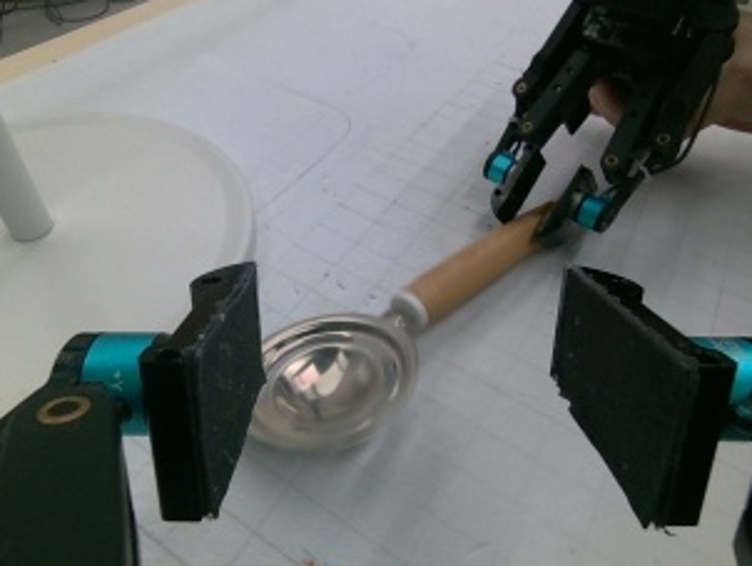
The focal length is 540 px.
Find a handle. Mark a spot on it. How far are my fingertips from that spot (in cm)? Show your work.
Where the fingertips would meet: pixel (402, 311), depth ≈ 11.4 cm
Handle: pixel (471, 270), depth ≈ 24.4 cm
Ahead = object depth - fingertip depth = 24.4 - 11.4 = 13.0 cm
Right of the fingertips ≈ 4.3 cm
Down from the fingertips ≈ -1.0 cm
Total distance = √(ahead² + right² + down²) = √(13.0² + 4.3² + (-1.0)²) = 13.7 cm
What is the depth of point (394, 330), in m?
0.217
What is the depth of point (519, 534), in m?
0.184
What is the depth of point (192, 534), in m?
0.179
